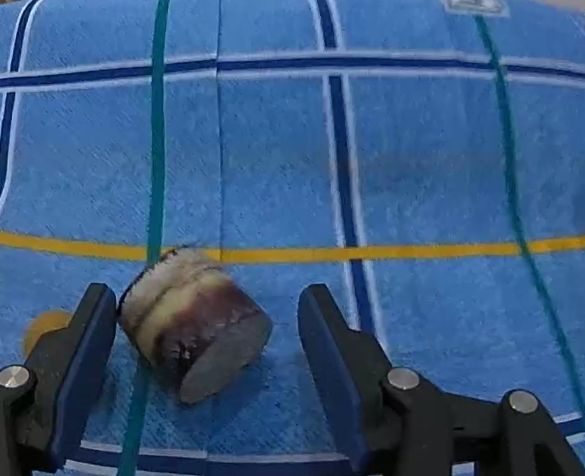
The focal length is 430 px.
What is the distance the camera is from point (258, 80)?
165mm

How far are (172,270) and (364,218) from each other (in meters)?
0.083

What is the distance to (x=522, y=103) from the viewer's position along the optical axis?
0.546ft

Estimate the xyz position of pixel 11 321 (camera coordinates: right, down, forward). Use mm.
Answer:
(-102, 35, 133)

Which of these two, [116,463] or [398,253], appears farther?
[398,253]

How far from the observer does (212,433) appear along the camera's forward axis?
11.9cm

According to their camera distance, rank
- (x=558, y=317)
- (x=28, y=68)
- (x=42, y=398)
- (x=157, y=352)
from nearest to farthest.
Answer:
(x=42, y=398)
(x=157, y=352)
(x=558, y=317)
(x=28, y=68)

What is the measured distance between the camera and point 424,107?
0.166 meters

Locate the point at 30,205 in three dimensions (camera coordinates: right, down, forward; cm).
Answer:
(-11.0, -1.1, 15.6)

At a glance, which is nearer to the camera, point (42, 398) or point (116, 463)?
point (42, 398)

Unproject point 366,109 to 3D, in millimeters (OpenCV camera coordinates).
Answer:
(31, -50, 166)

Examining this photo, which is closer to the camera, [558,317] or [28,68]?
[558,317]

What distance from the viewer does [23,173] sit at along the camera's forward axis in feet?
0.526

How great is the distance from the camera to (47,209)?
0.157m

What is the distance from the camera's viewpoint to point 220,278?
0.389 ft

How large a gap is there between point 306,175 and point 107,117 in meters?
0.088

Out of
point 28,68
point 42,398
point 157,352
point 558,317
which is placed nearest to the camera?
point 42,398

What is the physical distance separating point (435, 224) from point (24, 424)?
154mm

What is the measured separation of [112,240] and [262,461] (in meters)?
0.100

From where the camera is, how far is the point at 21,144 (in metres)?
0.162

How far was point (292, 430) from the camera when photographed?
12.0 cm

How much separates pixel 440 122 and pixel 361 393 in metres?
0.124

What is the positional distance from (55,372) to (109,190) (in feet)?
0.343
